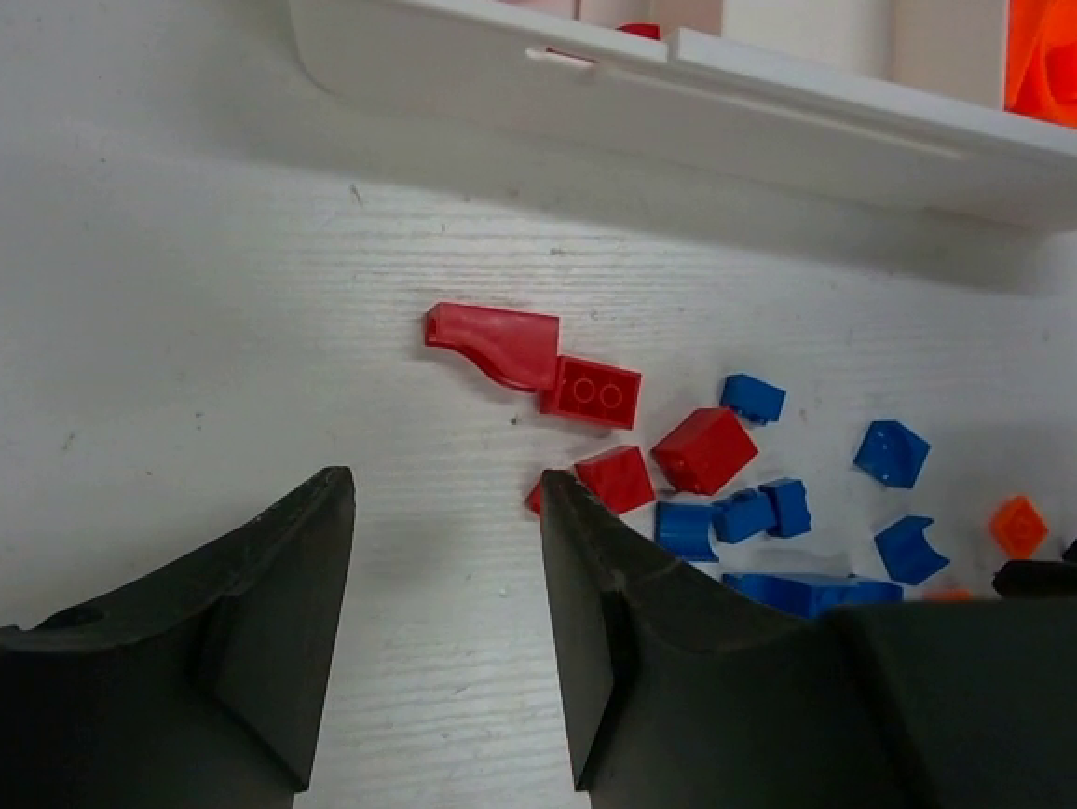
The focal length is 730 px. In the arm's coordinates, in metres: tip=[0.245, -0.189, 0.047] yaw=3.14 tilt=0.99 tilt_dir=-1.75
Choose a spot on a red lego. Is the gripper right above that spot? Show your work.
Red lego: pixel (710, 446)
Going straight down, the gripper lands at: (420, 480)
Error right in the image ≈ 0.077 m
Error up in the image ≈ 0.009 m
Image right, in the arm's axes = (cos(yaw), sin(yaw)) = (cos(3.14), sin(3.14)) = (-1.000, 0.002)
Image up, in the arm's axes = (-sin(yaw), cos(yaw)) = (-0.002, -1.000)
Move = error right * image right + error up * image up = 0.077 * (-1.000, 0.002) + 0.009 * (-0.002, -1.000) = (-0.077, -0.009) m
Target = tip + move = (0.245, -0.189) + (-0.077, -0.009) = (0.168, -0.198) m
Distance to move = sqrt((-0.077)^2 + (-0.009)^2) = 0.078 m
Lined up (within 0.02 m)? 0.078 >= 0.02, so no
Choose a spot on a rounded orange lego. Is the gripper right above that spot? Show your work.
Rounded orange lego: pixel (1016, 526)
Going straight down, the gripper lands at: (420, 480)
Error right in the image ≈ 0.202 m
Error up in the image ≈ -0.018 m
Image right, in the arm's axes = (cos(yaw), sin(yaw)) = (cos(3.14), sin(3.14)) = (-1.000, 0.002)
Image up, in the arm's axes = (-sin(yaw), cos(yaw)) = (-0.002, -1.000)
Move = error right * image right + error up * image up = 0.202 * (-1.000, 0.002) + (-0.018) * (-0.002, -1.000) = (-0.202, 0.018) m
Target = tip + move = (0.245, -0.189) + (-0.202, 0.018) = (0.043, -0.171) m
Distance to move = sqrt((-0.202)^2 + 0.018^2) = 0.203 m
Lined up (within 0.02 m)? 0.203 >= 0.02, so no
